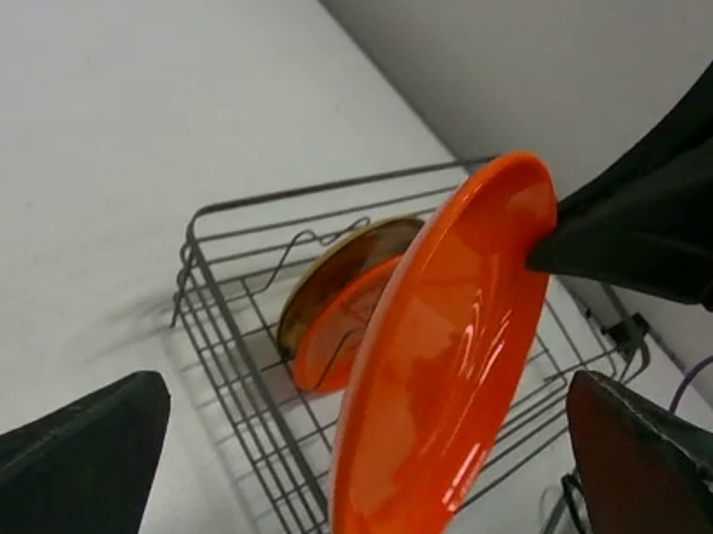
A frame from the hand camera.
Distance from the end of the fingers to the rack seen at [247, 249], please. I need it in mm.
Approximately 443 millimeters.
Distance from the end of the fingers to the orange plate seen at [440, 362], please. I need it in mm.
Approximately 106 millimeters.
